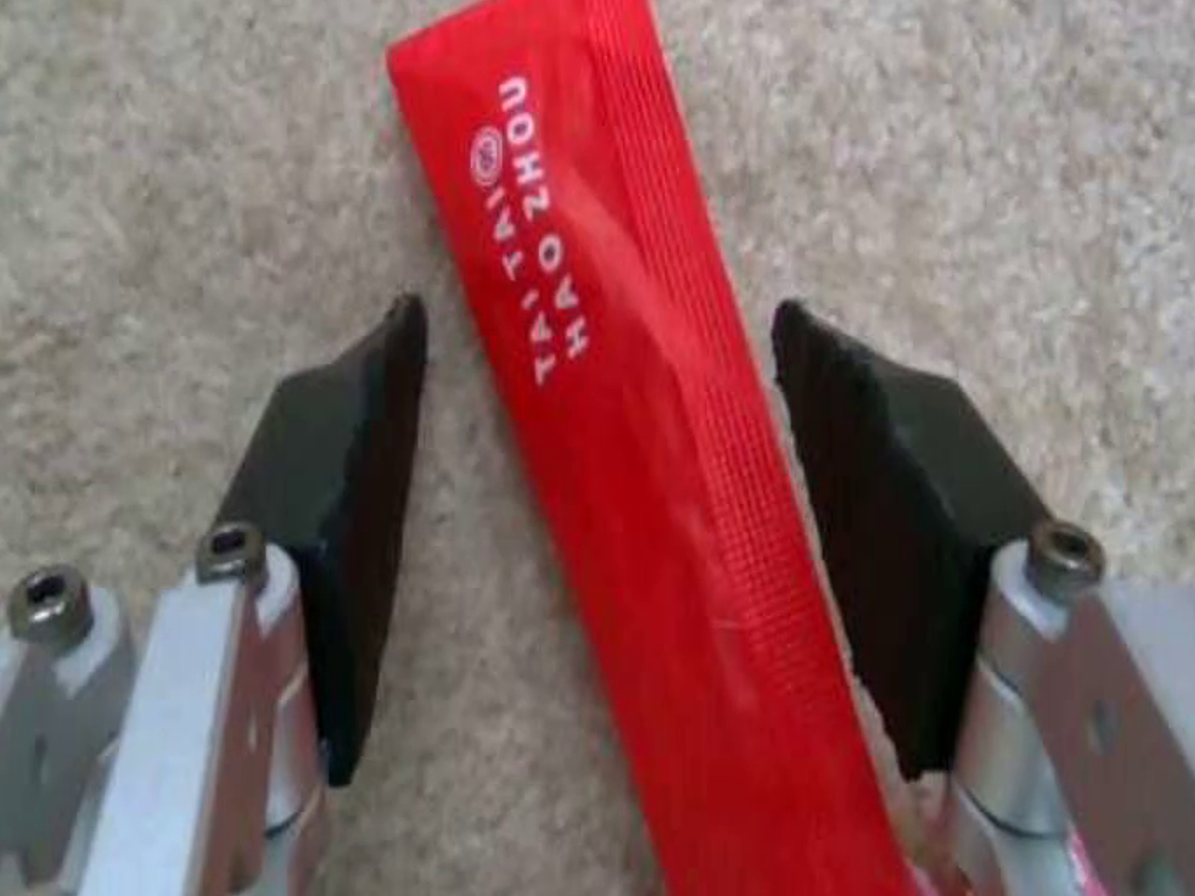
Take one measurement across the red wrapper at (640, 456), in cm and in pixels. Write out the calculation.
Physical size ~ 4.1 cm
Edge pixels: (533, 491), (771, 415)
Size in the image = sqrt((771 - 533)**2 + (491 - 415)**2) = 250 px
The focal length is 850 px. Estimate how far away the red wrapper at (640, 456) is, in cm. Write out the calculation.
Distance = focal length * physical size / size in the image = 850 * 4.1 / 250 = 13.9 cm
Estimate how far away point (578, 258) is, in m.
0.140
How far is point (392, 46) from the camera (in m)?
0.148
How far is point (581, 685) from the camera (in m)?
0.143
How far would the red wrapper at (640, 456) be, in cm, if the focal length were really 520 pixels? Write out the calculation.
Distance = focal length * physical size / size in the image = 520 * 4.1 / 250 = 8.5 cm
